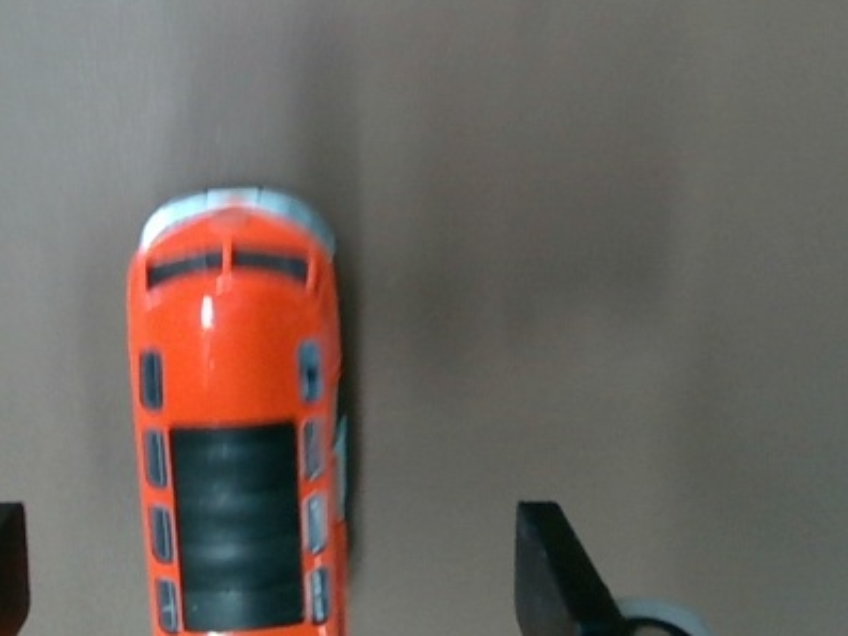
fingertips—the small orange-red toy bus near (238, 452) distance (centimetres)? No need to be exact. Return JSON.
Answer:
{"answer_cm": 3}
